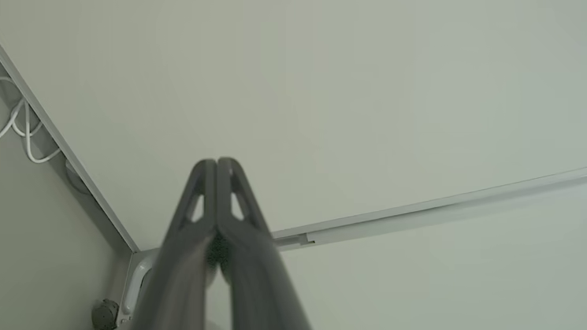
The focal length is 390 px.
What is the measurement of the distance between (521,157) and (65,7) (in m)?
0.93

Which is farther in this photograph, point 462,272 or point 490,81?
point 462,272

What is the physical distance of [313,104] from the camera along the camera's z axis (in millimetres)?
747

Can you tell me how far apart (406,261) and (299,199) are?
0.35 m

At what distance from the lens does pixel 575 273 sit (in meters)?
1.13

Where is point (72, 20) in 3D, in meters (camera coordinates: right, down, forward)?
(-0.370, -0.245, 0.586)

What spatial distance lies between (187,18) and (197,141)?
25.0cm

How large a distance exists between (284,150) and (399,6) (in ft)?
1.10

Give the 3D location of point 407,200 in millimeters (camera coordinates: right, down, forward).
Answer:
(252, 78, 924)

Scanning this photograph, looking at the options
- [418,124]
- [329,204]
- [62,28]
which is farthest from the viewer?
[329,204]

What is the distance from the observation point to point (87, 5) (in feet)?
1.89

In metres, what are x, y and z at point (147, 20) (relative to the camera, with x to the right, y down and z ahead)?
(-0.242, -0.243, 0.605)

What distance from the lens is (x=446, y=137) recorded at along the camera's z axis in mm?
828

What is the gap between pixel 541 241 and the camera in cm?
103.6

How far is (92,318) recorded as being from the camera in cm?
81.4

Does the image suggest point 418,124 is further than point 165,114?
Yes

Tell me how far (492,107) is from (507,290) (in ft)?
1.99

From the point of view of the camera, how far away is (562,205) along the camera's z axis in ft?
3.16

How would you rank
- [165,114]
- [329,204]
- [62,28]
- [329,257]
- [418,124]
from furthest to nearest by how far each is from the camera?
[329,257] > [329,204] > [418,124] > [165,114] > [62,28]

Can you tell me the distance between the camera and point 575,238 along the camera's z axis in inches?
41.02

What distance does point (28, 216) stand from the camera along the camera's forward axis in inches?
26.92

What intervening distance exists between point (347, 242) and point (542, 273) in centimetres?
54.2

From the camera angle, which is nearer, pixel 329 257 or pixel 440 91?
pixel 440 91
